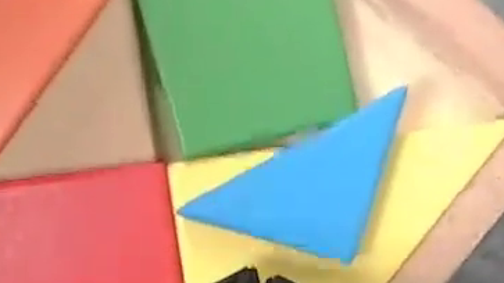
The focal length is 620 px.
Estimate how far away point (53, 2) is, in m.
0.116
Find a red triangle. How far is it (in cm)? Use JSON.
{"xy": [34, 261], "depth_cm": 12.3}
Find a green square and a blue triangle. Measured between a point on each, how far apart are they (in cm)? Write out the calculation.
Green square: at (243, 43), depth ≈ 11.9 cm
Blue triangle: at (310, 193), depth ≈ 12.1 cm
Offset in the image plane ≈ 3.1 cm
Depth offset = 12.1 - 11.9 = 0.2 cm
Total distance = √(offset in the image plane² + depth offset²) = √(3.1² + 0.2²) = 3.1 cm
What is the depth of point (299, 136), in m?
0.122
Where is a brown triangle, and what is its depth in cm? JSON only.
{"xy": [89, 114], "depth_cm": 12.0}
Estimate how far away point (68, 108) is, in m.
0.119
